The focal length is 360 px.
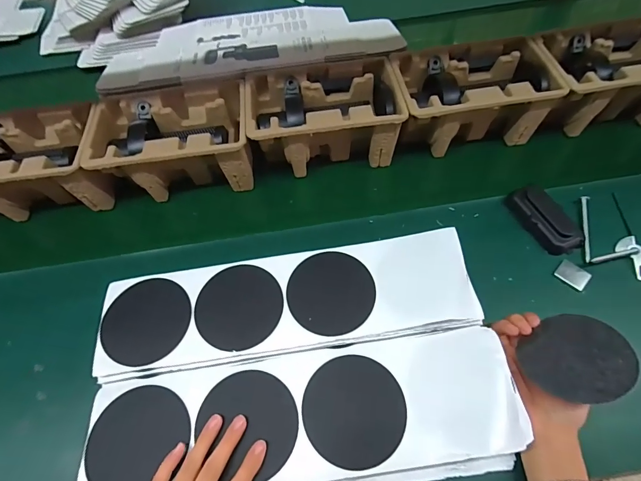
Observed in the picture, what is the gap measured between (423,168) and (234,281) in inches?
15.40

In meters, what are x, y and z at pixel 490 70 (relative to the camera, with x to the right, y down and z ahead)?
(0.275, -0.275, 0.577)

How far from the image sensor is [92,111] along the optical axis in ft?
1.767

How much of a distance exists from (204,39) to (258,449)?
2.249 feet

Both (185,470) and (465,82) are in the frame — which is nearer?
(185,470)

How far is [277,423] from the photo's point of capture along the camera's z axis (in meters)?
0.330

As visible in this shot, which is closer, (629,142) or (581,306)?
(581,306)

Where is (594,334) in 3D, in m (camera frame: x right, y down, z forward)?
(0.272, 0.093, 0.355)

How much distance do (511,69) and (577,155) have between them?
227 millimetres

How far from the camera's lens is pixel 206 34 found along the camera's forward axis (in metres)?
0.688

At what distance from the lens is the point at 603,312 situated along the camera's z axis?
444mm

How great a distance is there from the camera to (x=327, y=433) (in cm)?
32.4

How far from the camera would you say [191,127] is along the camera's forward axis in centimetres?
55.7

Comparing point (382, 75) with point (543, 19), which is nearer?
point (382, 75)

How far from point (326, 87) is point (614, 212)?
0.462 m

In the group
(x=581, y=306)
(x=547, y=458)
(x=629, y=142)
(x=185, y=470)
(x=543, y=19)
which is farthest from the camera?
(x=543, y=19)

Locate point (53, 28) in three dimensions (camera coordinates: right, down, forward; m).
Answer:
(-0.635, -0.504, 0.849)

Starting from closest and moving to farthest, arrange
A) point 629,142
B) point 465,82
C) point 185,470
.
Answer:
point 185,470 < point 465,82 < point 629,142

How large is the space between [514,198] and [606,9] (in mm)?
1864

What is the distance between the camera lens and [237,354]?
0.362 metres

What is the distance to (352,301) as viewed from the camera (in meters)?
0.382

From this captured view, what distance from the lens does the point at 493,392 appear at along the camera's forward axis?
341mm

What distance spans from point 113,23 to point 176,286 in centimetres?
73.1
